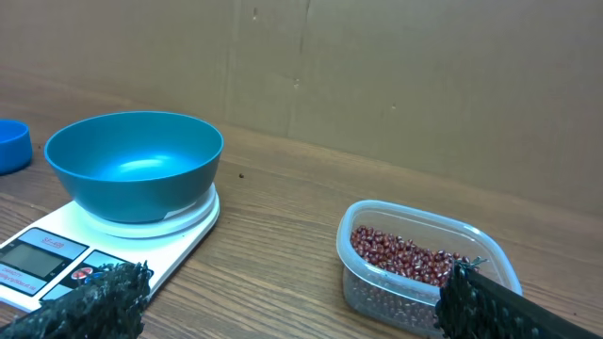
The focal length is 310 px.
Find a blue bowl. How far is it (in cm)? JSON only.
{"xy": [133, 159], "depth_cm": 38.7}
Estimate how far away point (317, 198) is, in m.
0.461
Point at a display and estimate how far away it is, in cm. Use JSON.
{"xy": [28, 258], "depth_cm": 27.3}
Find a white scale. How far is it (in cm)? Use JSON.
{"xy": [55, 253], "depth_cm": 27.9}
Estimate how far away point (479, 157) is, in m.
0.561
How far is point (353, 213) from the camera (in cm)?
31.7
